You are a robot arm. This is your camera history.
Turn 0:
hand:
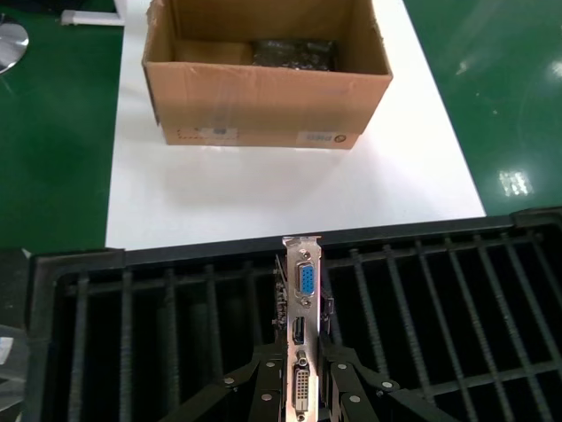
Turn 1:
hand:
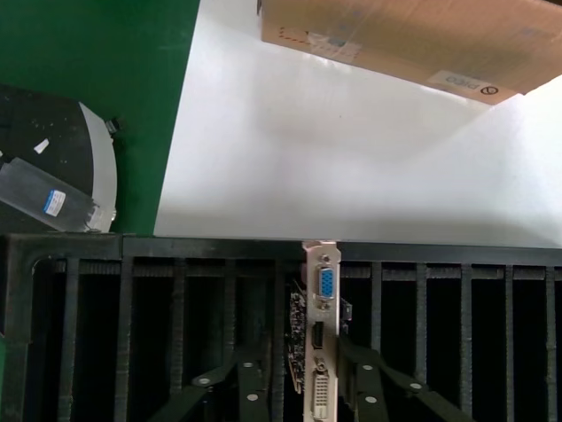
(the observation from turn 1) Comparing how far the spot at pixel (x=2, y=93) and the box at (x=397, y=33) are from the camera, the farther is the spot at pixel (x=2, y=93).
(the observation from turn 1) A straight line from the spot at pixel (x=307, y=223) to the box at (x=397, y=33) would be 21.1 centimeters long.
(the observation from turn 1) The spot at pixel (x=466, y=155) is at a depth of 41.4 centimeters.
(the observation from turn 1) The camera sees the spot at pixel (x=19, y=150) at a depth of 75.1 centimeters.
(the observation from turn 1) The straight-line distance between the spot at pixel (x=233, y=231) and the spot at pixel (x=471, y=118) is 31.5 centimeters.
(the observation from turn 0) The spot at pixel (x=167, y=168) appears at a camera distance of 51.2 centimeters.
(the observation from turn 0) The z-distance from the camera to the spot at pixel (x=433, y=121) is 63.1 centimeters.
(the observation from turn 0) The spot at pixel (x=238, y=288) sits 36.2 centimeters from the camera.
